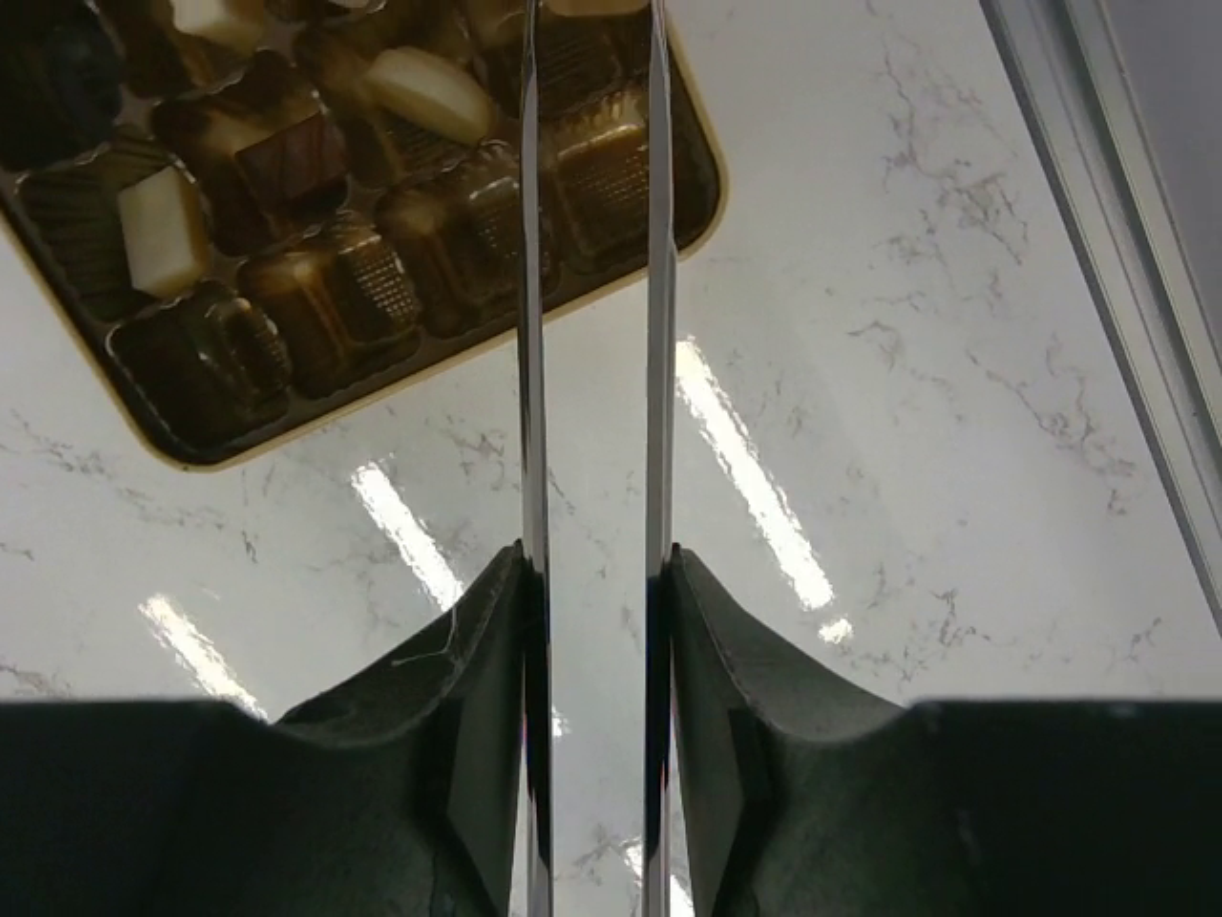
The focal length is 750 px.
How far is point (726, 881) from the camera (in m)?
0.07
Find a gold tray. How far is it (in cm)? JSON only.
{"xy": [337, 295], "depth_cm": 24.6}
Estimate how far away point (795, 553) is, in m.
0.28
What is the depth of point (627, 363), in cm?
26.4
